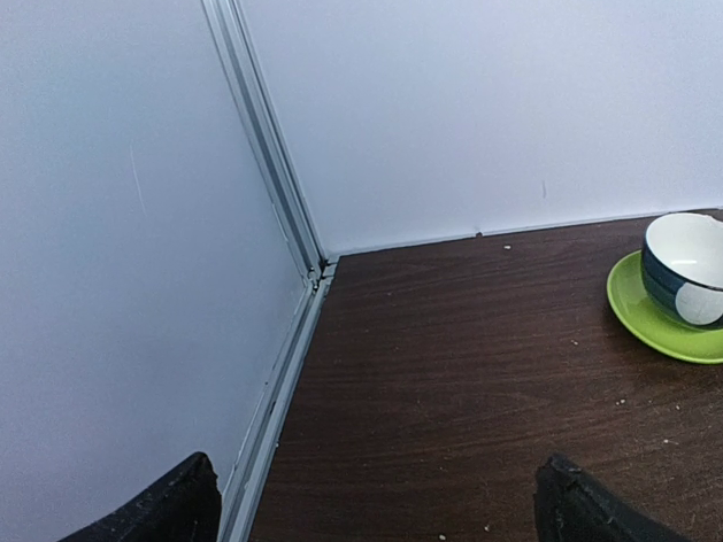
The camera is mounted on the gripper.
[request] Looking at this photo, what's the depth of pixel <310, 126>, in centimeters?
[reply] 42.3 centimeters.
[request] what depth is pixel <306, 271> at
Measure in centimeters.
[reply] About 47.6 centimeters from the camera.
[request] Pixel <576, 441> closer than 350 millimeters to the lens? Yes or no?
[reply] Yes.
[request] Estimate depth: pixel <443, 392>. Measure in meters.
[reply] Depth: 0.273 meters.
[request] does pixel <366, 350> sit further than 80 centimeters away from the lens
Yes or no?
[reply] No.
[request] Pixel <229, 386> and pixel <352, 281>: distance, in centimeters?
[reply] About 18.7 centimeters apart.
